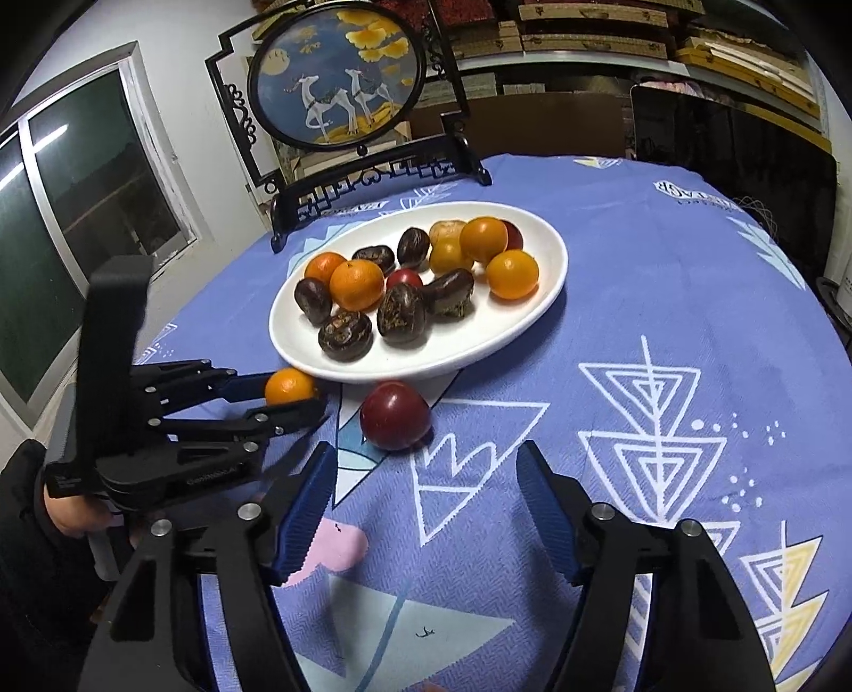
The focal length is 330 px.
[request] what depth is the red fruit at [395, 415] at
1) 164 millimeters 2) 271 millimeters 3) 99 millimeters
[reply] 1)
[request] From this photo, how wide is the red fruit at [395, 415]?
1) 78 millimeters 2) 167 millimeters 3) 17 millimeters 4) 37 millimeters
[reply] 4)
